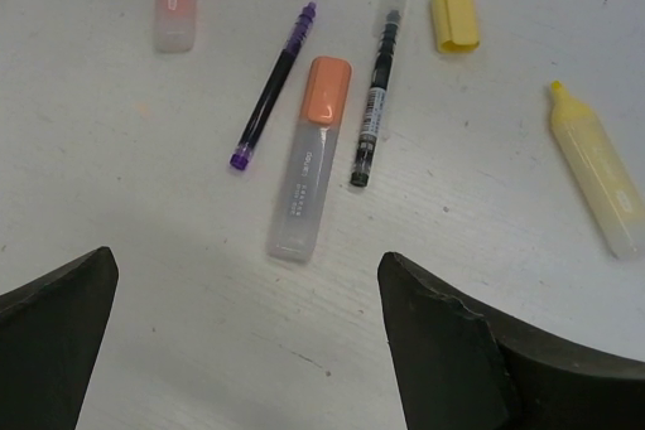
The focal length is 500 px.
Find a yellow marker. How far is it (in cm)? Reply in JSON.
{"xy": [615, 202], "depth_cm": 25.2}
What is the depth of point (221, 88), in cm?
29.1
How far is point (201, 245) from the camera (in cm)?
26.4
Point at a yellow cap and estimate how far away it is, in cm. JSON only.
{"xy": [452, 0], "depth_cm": 28.7}
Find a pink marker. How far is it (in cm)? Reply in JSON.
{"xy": [174, 22], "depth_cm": 29.2}
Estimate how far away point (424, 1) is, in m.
0.305
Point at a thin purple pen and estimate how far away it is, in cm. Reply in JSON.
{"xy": [248, 141], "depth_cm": 27.3}
